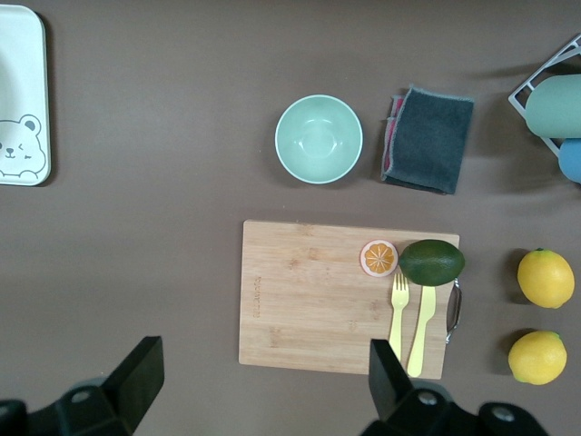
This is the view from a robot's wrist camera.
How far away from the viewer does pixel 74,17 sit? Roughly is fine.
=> 528 mm
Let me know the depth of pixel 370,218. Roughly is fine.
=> 543 mm
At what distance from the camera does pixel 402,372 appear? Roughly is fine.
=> 120 mm
